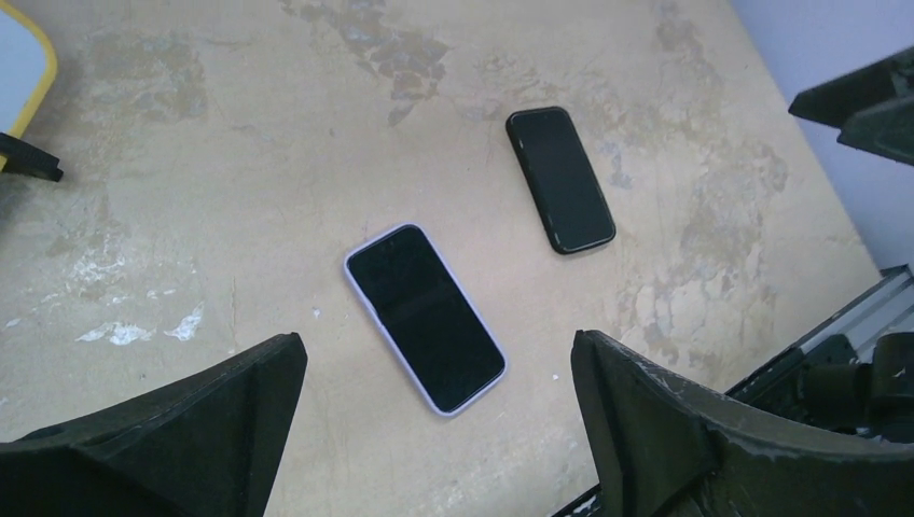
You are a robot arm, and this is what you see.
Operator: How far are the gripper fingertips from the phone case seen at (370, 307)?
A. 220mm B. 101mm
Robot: A
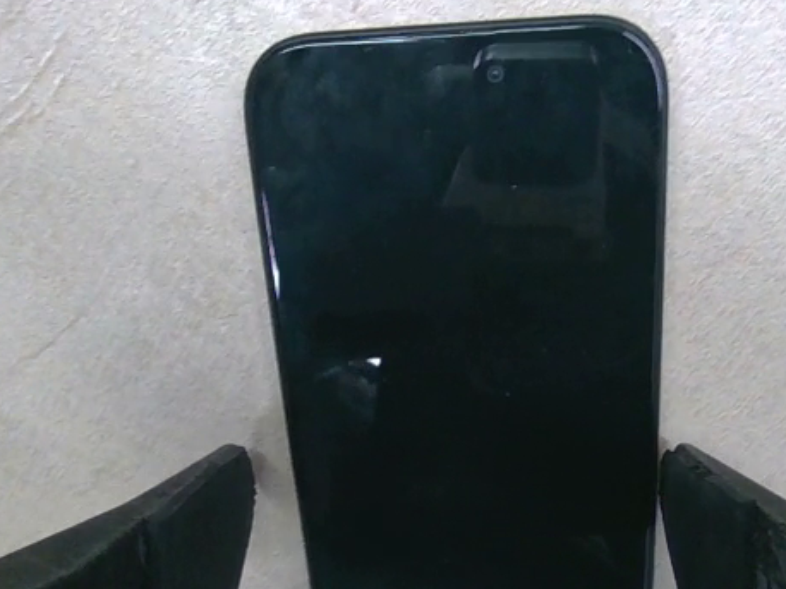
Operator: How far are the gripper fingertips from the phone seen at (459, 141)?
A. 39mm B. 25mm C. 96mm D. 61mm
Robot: D
